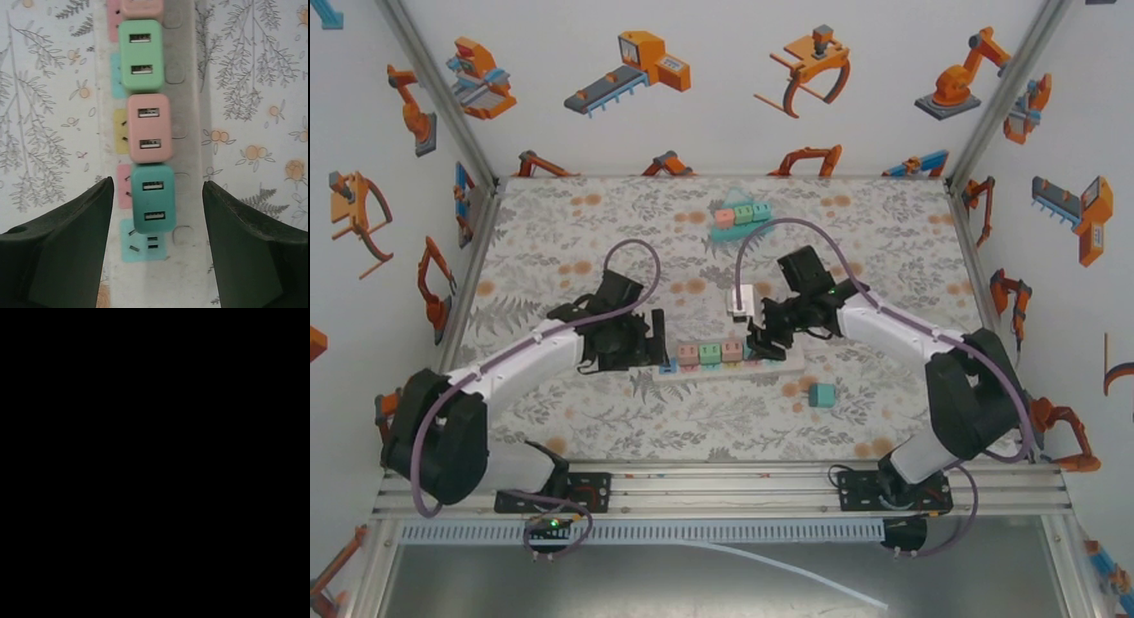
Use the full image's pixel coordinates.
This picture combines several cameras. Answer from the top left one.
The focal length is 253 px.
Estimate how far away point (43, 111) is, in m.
0.216
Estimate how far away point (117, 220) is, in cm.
19.2
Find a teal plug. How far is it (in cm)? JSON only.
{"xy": [154, 198], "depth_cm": 14.7}
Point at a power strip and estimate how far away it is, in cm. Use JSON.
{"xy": [188, 128], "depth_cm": 19.4}
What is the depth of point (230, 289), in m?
0.090
